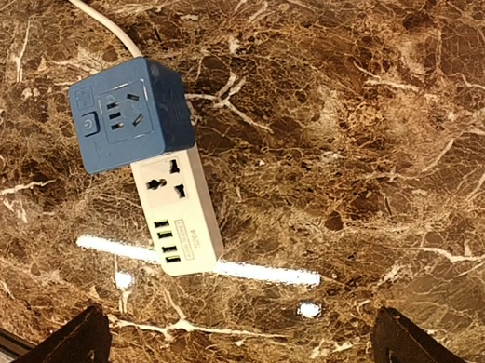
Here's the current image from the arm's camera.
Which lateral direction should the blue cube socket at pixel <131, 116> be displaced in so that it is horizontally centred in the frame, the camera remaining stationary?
right

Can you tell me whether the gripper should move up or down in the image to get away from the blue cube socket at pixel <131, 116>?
down

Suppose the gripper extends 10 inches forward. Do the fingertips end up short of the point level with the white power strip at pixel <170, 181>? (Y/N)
N

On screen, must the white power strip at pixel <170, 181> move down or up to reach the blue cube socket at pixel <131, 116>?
up

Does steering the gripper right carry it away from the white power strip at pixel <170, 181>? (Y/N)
Y

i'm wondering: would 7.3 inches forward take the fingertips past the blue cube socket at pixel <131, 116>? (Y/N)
Y

